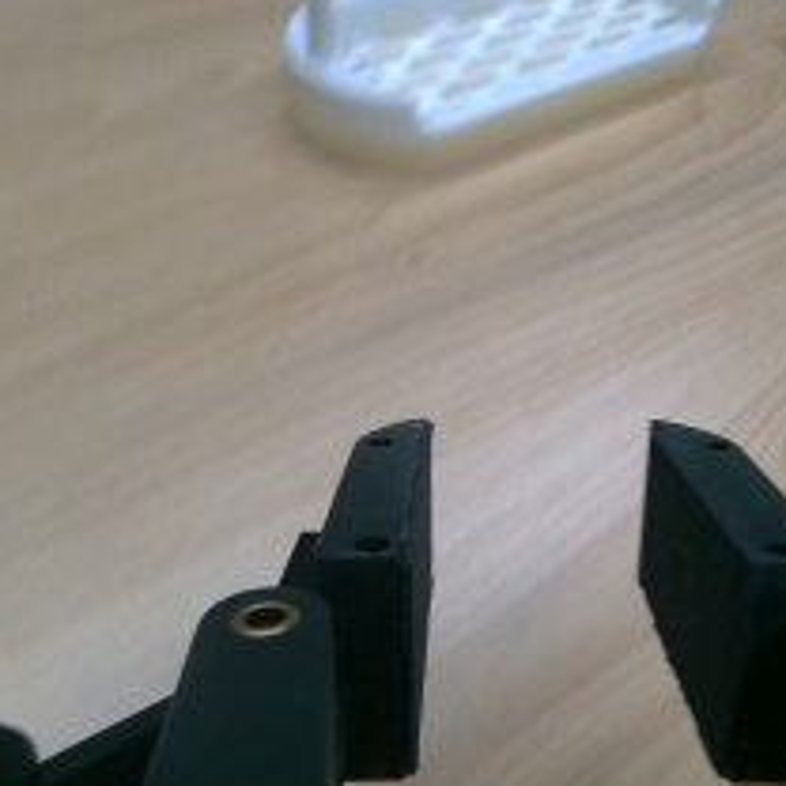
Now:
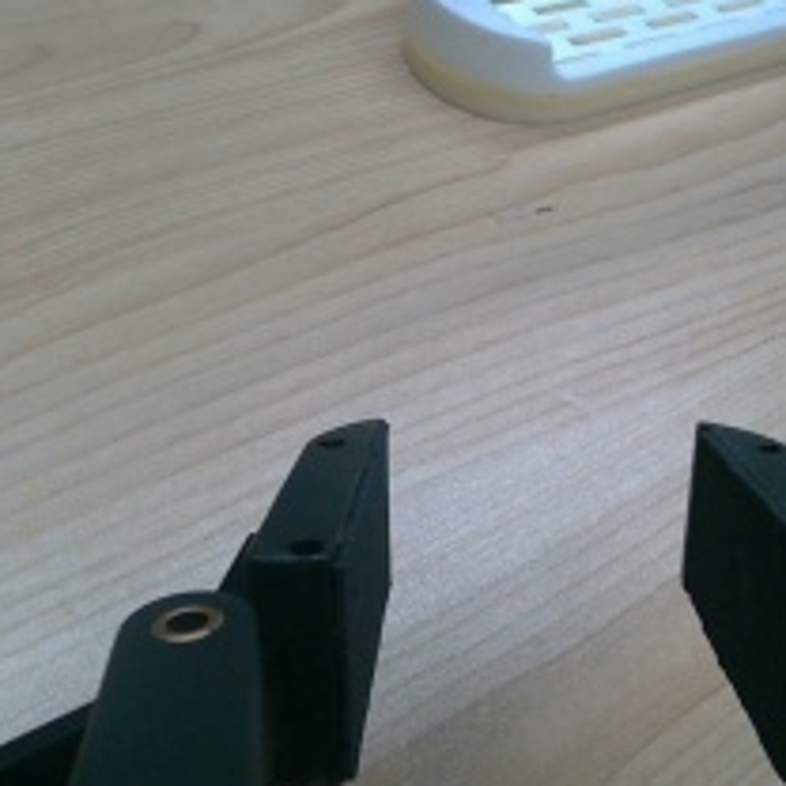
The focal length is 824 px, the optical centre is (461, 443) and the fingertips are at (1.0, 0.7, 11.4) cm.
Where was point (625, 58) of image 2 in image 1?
[493, 106]
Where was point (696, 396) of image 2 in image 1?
[555, 423]
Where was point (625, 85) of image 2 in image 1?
[496, 130]
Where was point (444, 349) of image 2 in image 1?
[313, 396]
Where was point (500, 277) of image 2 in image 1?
[372, 325]
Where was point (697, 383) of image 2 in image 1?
[556, 411]
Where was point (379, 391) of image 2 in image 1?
[253, 437]
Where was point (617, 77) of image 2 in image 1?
[486, 125]
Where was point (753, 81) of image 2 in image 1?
[629, 110]
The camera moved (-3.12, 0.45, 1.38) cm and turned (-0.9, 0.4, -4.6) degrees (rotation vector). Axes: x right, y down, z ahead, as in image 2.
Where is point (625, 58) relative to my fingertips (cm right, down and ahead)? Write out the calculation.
Match in image 1: (493, 106)
Lens distortion: small
With the camera's turn undone = (493, 106) rotated by (0.9, -0.4, 4.6) degrees = (515, 94)
Parallax in x = 515 - 625 = -110 px
Pixels from centre = 515 - 461 = 54 px
Depth = (focal length × move right - pixels from centre × move ahead) / parallax = (824 × (-3.12) - 54 × 1.38) / (-110) = (-2570.88 - 74.52) / (-110) = -2645.4 / (-110) = 24.0 cm
Right of the camera = (x - centre x) × depth / focal length = (625 - 461) × 24.0 / 824 = 4.8 cm
Down from the camera = (y - centre y) × depth / focal length = (58 - 443) × 24.0 / 824 = -11.2 cm
Offset = (right, down, depth) - fingertips = (4.8, -11.2, 24.0) - (1.0, 0.7, 11.4) = (3.8, -11.9, 12.6) cm
Between the fingers? no
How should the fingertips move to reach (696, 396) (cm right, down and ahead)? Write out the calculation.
Match in image 1: (555, 423)
Lens distortion: small
With the camera's turn undone = (555, 423) rotated by (0.9, -0.4, 4.6) degrees = (551, 417)
Parallax in x = 551 - 696 = -145 px
Pixels from centre = 551 - 461 = 90 px
Depth = (focal length × move right - pixels from centre × move ahead) / parallax = (824 × (-3.12) - 90 × 1.38) / (-145) = (-2570.88 - 124.2) / (-145) = -2695.08 / (-145) = 18.6 cm
Right of the camera = (x - centre x) × depth / focal length = (696 - 461) × 18.6 / 824 = 5.3 cm
Down from the camera = (y - centre y) × depth / focal length = (396 - 443) × 18.6 / 824 = -1.1 cm
Offset = (right, down, depth) - fingertips = (5.3, -1.1, 18.6) - (1.0, 0.7, 11.4) = (4.3, -1.8, 7.2) cm
Between the fingers? no
